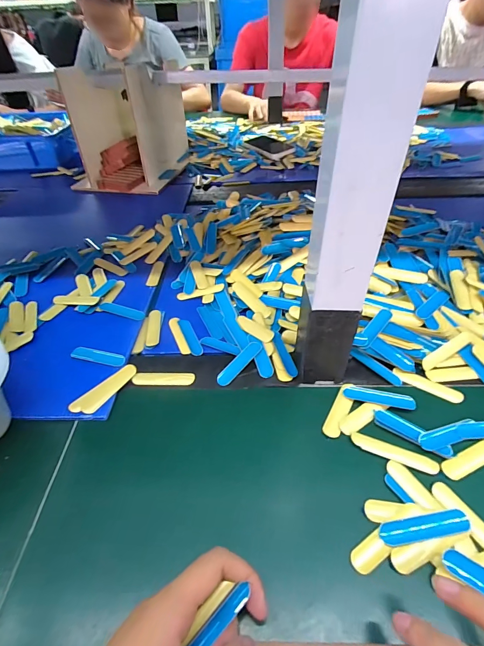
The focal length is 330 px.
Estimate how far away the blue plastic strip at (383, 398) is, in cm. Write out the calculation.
Edges: (342, 391), (415, 404)
True size ~ 6.9 cm
Apparent size = sqrt((415 - 342)**2 + (404 - 391)**2) = 74 px
Distance = focal length * true size / apparent size = 330 * 6.9 / 74 = 30.8 cm
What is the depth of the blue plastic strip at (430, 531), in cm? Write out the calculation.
Edges: (379, 536), (468, 519)
True size ~ 6.3 cm
Apparent size = sqrt((468 - 379)**2 + (536 - 519)**2) = 91 px
Distance = focal length * true size / apparent size = 330 * 6.3 / 91 = 22.8 cm
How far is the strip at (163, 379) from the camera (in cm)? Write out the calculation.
Edges: (131, 379), (195, 379)
True size ~ 6.5 cm
Apparent size = 195 - 131 = 64 px
Distance = focal length * true size / apparent size = 330 * 6.5 / 64 = 33.5 cm
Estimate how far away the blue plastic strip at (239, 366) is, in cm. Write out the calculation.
Edges: (259, 341), (218, 385)
True size ~ 6.3 cm
Apparent size = sqrt((259 - 218)**2 + (385 - 341)**2) = 60 px
Distance = focal length * true size / apparent size = 330 * 6.3 / 60 = 34.6 cm
